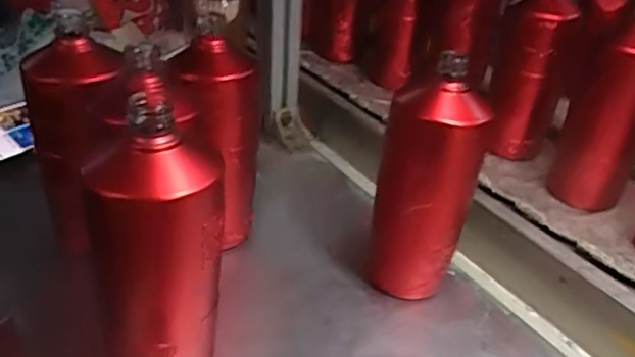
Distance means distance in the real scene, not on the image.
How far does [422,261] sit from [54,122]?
324mm

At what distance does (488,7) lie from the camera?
0.790 m

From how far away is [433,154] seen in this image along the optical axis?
46.2 centimetres

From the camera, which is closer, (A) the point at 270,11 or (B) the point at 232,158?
(B) the point at 232,158

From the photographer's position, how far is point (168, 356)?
37.0cm

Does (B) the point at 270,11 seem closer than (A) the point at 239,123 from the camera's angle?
No

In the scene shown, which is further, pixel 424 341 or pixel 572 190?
pixel 572 190

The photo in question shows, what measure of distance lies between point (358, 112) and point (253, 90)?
1.359 feet

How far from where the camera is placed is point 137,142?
0.315 metres

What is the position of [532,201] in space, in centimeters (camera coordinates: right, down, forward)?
(23.6, 2.5, 63.5)

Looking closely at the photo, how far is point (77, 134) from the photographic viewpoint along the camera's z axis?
1.396ft

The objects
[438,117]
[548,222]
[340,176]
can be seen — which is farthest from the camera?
[340,176]

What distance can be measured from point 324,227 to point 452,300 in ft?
0.564

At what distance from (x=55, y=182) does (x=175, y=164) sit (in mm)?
236

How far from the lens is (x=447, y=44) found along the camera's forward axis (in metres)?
0.826

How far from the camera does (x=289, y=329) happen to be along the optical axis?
477 millimetres

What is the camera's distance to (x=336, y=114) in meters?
0.867

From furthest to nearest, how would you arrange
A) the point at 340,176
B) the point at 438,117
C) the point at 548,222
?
1. the point at 340,176
2. the point at 548,222
3. the point at 438,117

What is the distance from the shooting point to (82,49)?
17.40 inches

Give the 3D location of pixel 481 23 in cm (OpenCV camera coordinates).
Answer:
(22.9, -21.6, 80.6)

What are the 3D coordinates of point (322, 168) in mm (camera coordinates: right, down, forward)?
(6, -13, 751)

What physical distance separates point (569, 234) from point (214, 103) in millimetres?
380

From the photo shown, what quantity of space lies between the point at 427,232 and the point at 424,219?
0.015 meters
